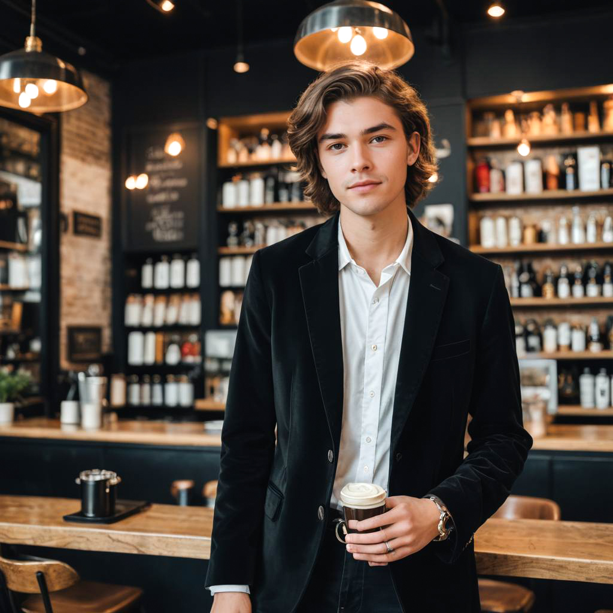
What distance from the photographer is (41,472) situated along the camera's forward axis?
3.87m

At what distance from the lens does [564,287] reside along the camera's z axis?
5199mm

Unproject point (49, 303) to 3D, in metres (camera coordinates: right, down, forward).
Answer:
(-1.97, -0.02, 5.30)

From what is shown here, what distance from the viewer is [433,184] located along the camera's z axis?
73.4 inches

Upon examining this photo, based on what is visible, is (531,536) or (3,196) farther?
(3,196)

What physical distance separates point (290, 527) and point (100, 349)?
4.82m

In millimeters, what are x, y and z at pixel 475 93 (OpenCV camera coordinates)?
(1272, -1601, 5188)

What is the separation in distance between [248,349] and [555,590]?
178 cm

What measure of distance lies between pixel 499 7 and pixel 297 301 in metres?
2.78

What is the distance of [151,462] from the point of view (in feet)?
12.0

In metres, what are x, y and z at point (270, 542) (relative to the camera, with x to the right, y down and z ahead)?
(-0.07, 0.48, 1.40)

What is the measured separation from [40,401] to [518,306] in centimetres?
376

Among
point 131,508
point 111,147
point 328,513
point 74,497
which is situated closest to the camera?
point 328,513

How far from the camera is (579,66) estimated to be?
5.00 meters

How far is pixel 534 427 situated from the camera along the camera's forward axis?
3.38m

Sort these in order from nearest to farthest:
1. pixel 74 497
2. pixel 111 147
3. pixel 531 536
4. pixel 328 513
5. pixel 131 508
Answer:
1. pixel 328 513
2. pixel 531 536
3. pixel 131 508
4. pixel 74 497
5. pixel 111 147

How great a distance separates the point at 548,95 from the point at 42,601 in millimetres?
4678

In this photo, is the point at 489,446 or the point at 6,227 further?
the point at 6,227

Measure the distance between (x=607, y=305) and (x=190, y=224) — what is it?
3418mm

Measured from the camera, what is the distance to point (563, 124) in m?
5.29

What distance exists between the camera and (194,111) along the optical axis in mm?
5805

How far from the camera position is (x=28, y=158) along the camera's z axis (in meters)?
5.24

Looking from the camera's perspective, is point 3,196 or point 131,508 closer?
point 131,508
